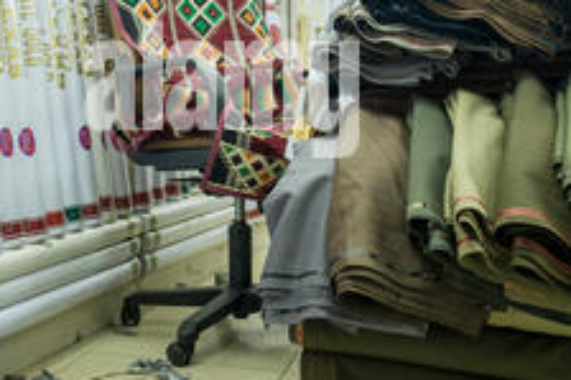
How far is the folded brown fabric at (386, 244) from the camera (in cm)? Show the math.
Endpoints: (358, 109), (454, 331)
Real size ~ 24.1 cm
Size in pixels = sqrt((454 - 358)**2 + (331 - 109)**2) = 242 px
Focal length ~ 730 px
Depth = focal length * real size / size in pixels = 730 * 24.1 / 242 = 72.7 cm
